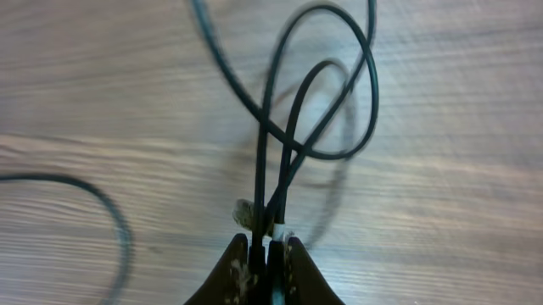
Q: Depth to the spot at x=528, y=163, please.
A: 19.9 cm
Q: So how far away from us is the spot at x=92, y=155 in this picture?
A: 21.3 cm
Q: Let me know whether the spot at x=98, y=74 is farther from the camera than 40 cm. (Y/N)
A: N
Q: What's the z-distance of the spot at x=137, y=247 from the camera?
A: 22.0 cm
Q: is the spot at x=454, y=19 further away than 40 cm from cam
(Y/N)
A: N
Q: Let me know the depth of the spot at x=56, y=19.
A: 20.2 cm
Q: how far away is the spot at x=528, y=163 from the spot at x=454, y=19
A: 11.8 cm
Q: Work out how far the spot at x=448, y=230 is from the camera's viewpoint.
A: 20.8 cm
